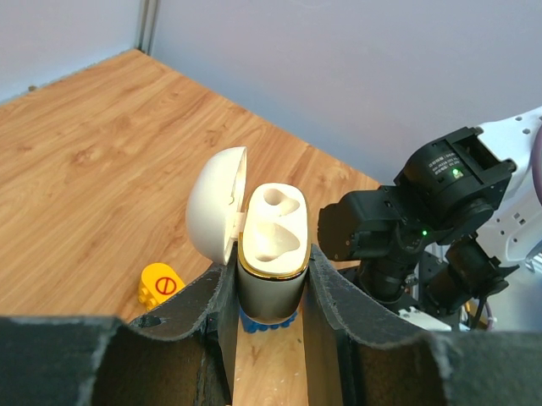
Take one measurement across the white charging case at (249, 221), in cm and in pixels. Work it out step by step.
Real size ≈ 5.1 cm
Opposite edges: (206, 164), (302, 290)
Apparent size = √((302 - 206)² + (290 - 164)²) = 158 px
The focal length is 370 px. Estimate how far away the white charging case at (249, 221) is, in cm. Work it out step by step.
Distance = focal length × real size / apparent size = 370 × 5.1 / 158 = 11.9 cm
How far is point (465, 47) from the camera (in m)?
0.674
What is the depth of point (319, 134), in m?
0.861
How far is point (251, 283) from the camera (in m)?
0.113
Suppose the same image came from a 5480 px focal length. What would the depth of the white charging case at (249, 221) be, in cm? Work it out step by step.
Distance = focal length × real size / apparent size = 5480 × 5.1 / 158 = 176.9 cm
